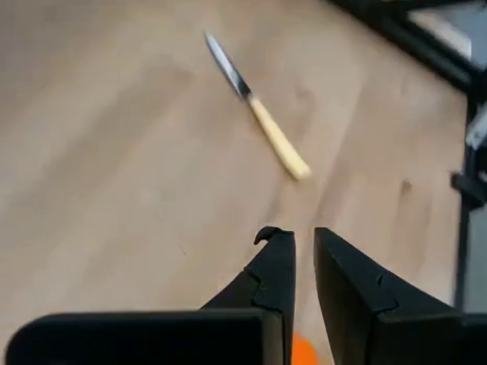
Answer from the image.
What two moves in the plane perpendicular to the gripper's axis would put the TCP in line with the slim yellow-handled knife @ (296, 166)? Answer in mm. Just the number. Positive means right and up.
17, -54

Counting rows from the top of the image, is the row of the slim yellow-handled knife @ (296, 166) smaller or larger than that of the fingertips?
smaller

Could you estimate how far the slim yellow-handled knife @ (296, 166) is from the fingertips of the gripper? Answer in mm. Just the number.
254

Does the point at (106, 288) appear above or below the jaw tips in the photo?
below

